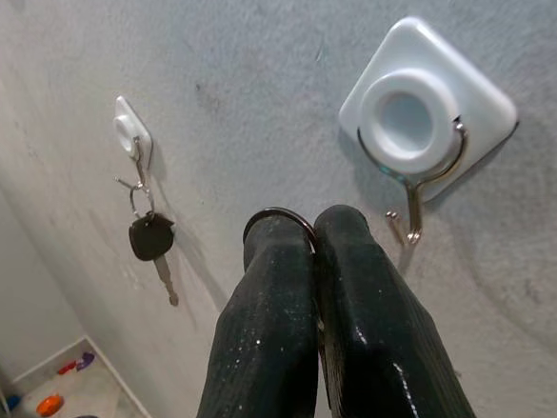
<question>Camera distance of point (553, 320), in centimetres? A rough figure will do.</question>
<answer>11 cm</answer>
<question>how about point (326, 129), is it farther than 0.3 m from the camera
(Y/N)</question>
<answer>N</answer>
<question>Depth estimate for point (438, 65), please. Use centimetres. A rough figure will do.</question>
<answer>9 cm</answer>
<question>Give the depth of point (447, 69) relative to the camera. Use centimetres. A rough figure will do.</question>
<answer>9 cm</answer>
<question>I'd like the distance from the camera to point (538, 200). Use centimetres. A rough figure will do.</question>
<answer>9 cm</answer>
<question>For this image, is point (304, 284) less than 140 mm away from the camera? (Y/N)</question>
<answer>Y</answer>
